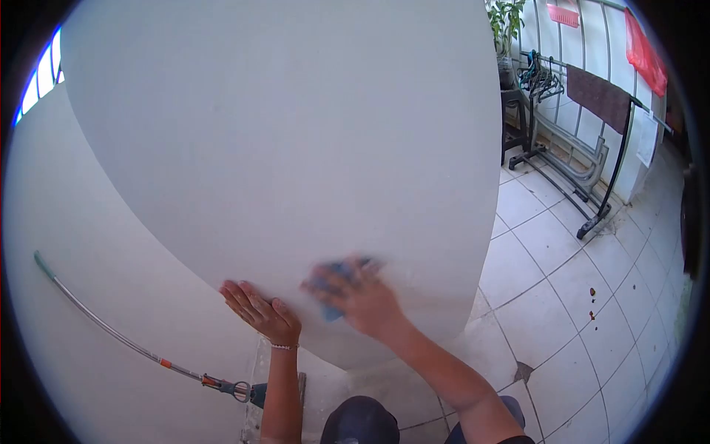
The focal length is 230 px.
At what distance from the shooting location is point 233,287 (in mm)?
283

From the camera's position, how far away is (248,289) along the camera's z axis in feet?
0.946

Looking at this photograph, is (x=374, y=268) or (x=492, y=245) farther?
(x=492, y=245)

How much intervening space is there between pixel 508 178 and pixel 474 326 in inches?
37.19

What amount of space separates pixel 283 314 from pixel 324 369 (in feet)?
2.328

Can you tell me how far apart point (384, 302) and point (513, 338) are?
0.677 metres

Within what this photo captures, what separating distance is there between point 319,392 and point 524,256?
107.6cm

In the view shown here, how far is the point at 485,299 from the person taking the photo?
748 millimetres

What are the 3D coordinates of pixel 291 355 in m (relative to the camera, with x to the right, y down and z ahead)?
(-0.110, 0.244, 0.354)

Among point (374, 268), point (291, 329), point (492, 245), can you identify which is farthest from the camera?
point (492, 245)

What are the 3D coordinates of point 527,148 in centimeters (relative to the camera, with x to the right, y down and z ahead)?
(126.5, -52.4, 121.1)

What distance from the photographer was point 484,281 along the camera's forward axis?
0.795 m

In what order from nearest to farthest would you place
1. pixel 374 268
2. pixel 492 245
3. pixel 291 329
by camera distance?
1. pixel 374 268
2. pixel 291 329
3. pixel 492 245

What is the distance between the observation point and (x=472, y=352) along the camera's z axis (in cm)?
62.7

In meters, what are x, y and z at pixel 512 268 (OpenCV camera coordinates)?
(0.690, 0.200, 0.784)

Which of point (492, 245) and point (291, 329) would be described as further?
point (492, 245)

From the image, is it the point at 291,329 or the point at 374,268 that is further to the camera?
the point at 291,329

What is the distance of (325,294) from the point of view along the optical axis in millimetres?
312

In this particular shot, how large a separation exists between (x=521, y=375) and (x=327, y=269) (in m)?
0.787

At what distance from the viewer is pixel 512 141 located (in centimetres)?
113.5

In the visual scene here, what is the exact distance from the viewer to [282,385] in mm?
327

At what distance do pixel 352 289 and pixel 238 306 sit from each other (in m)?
0.181

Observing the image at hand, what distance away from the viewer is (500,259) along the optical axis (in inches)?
33.02
